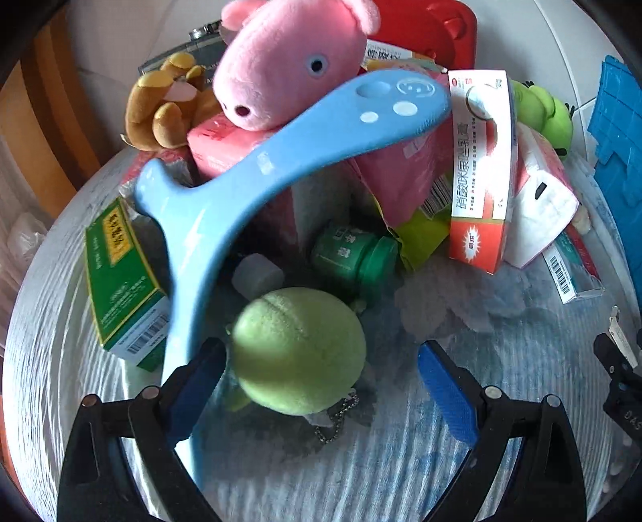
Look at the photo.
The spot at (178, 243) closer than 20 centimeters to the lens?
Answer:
yes
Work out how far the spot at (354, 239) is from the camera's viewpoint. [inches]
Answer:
About 5.0 inches from the camera.
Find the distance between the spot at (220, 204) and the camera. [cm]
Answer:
9.8 centimeters, roughly.
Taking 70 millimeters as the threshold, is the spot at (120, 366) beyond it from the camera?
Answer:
yes
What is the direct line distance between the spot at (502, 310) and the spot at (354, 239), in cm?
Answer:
Close to 11.7 centimeters.
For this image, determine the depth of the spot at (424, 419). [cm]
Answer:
Close to 10.7 centimeters.
